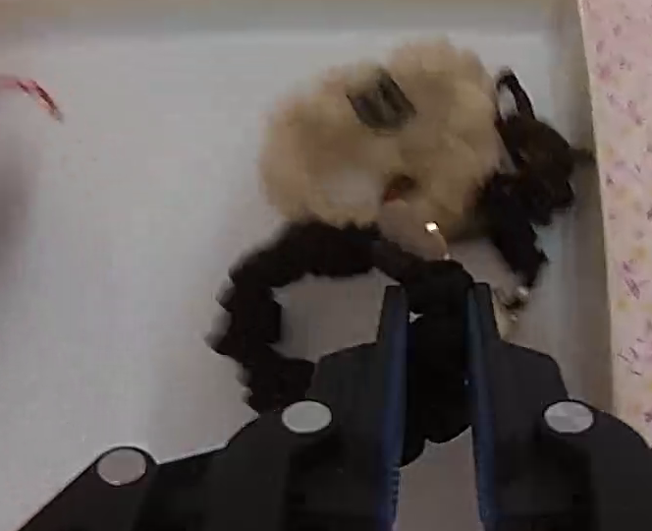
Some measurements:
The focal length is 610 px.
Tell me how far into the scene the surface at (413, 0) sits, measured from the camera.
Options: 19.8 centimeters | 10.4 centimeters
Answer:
19.8 centimeters
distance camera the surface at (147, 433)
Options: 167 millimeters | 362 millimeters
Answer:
167 millimeters
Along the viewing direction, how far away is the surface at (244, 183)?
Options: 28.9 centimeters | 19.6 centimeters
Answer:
19.6 centimeters
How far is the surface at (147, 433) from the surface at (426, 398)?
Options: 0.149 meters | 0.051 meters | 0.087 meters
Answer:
0.087 meters
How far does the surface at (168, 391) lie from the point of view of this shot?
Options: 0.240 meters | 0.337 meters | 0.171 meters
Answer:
0.171 meters
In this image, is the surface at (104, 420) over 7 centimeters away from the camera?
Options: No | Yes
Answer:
Yes
